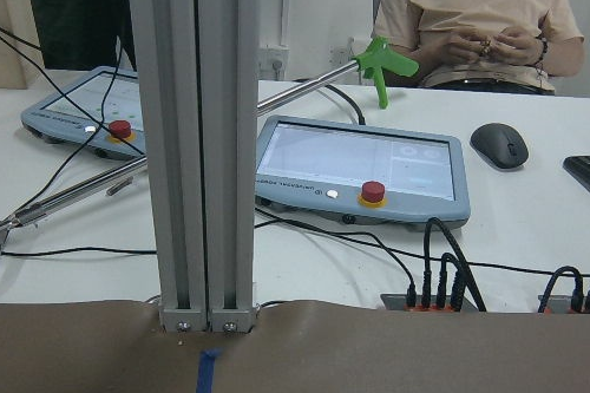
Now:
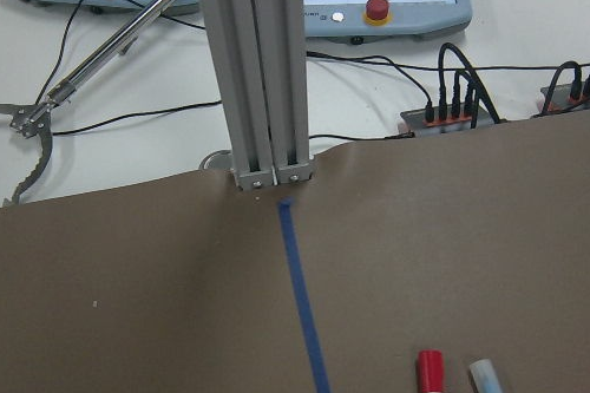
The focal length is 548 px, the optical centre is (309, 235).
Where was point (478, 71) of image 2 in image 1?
[471, 266]
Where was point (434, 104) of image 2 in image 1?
[418, 290]
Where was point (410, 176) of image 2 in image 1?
[369, 350]
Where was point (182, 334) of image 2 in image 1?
out of view
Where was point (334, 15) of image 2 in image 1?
[329, 192]
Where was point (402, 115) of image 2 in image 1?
[383, 296]
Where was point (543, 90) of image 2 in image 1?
[540, 297]
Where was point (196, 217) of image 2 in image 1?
[101, 352]
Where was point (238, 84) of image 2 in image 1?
[172, 192]
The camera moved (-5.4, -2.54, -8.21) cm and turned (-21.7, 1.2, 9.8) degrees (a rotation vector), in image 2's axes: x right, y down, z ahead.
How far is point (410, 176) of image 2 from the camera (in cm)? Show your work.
Match in image 1: (369, 350)
Lens distortion: small
With the camera's turn undone = (369, 350) rotated by (21.7, -1.2, -9.8) degrees = (358, 130)
Parallax in x = 358 - 410 = -52 px
Pixels from centre = 358 - 309 = 49 px
Depth = (focal length · move right - pixels from centre · move ahead) / parallax = (548 · (-5.4) - 49 · (-8.21)) / (-52) = (-2959.2 - (-402.29)) / (-52) = -2556.91 / (-52) = 49.2 cm
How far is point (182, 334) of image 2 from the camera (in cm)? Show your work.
Match in image 1: out of view, so can't triangulate
Depth ≈ 41.9 cm
